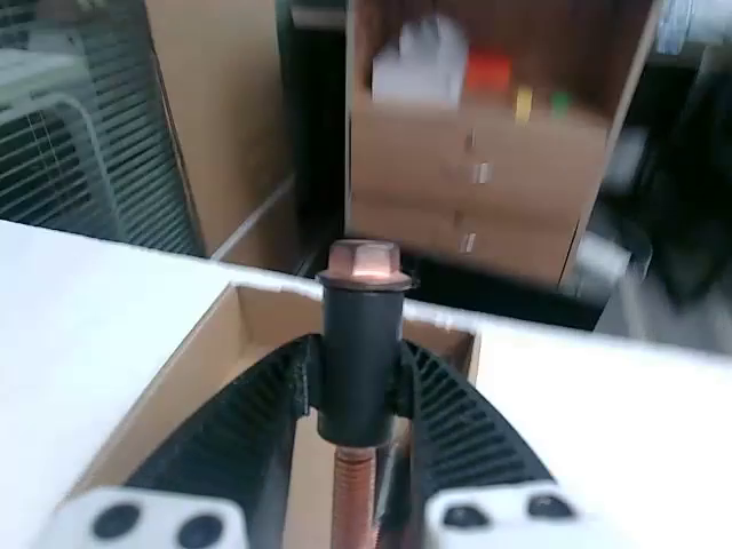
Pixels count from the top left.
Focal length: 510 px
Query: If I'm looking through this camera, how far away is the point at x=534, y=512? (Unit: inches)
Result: Maybe 2.9in.
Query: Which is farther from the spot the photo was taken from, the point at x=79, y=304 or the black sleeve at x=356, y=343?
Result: Probably the point at x=79, y=304.
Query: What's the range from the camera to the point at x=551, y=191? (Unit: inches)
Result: The depth is 42.5in.
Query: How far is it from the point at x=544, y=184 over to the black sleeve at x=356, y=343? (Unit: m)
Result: About 1.039m.
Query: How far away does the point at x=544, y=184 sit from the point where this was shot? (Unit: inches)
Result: Its depth is about 42.3in.
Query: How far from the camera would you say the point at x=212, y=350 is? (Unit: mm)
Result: It's roughly 298mm from the lens.
